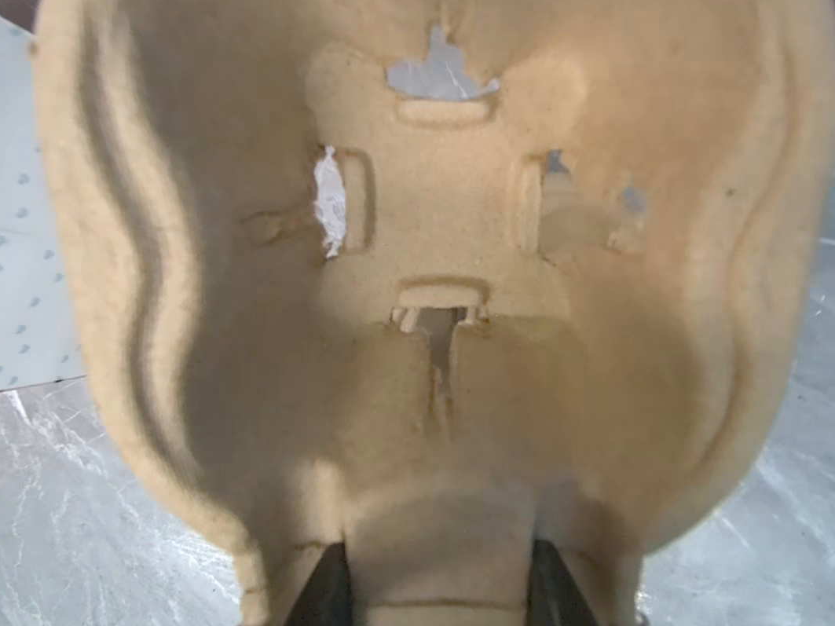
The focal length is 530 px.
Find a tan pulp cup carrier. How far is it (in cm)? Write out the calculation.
Location: (664, 63)
Endpoints: (71, 281), (806, 281)
Span in pixels = 806 - 71 = 735 px
Actual span ≈ 10.4 cm
Depth = focal length · actual span / span in pixels = 530 · 10.4 / 735 = 7.5 cm
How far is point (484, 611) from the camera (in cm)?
9.0
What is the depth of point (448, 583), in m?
0.09
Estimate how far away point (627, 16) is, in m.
0.08
